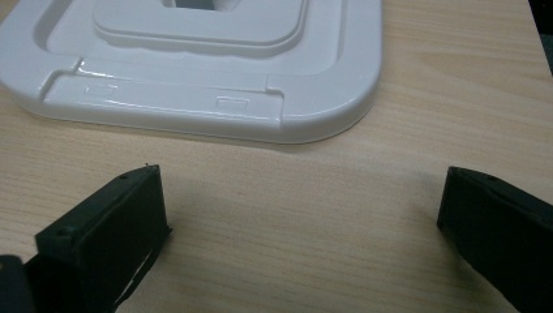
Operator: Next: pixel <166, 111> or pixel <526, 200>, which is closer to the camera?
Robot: pixel <526, 200>
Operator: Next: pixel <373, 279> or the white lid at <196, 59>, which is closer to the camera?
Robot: pixel <373, 279>
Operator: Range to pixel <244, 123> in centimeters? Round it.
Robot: 10
